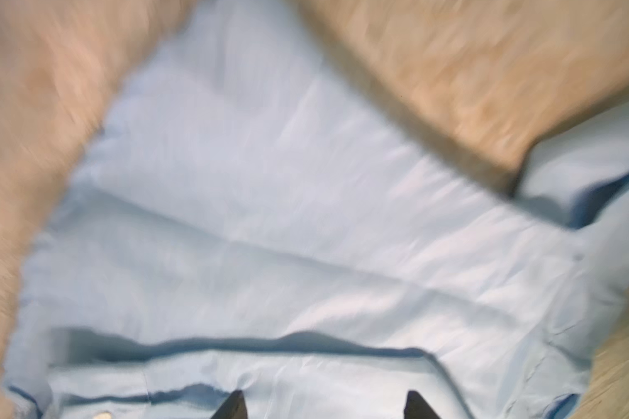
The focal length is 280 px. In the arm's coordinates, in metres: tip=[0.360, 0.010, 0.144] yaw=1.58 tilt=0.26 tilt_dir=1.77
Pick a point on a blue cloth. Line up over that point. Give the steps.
Blue cloth: at (264, 251)
Spot straight below the gripper: (276, 238)
Gap right in the image ≈ -0.009 m
Gap up in the image ≈ -0.010 m
Image right, in the arm's axes = (cos(yaw), sin(yaw)) = (cos(1.58), sin(1.58)) = (-0.009, 1.000)
Image up, in the arm's axes = (-sin(yaw), cos(yaw)) = (-1.000, -0.009)
Move = gap right × image right + gap up × image up = -0.009 × (-0.009, 1.000) + (-0.010) × (-1.000, -0.009) = (0.010, -0.009) m
Goal = tip + move = (0.360, 0.010) + (0.010, -0.009) = (0.370, 0.001) m
Distance to move = √(0.010² + (-0.009)²) = 0.013 m
Already lined up (within 0.02 m)? 0.013 < 0.02, so yes
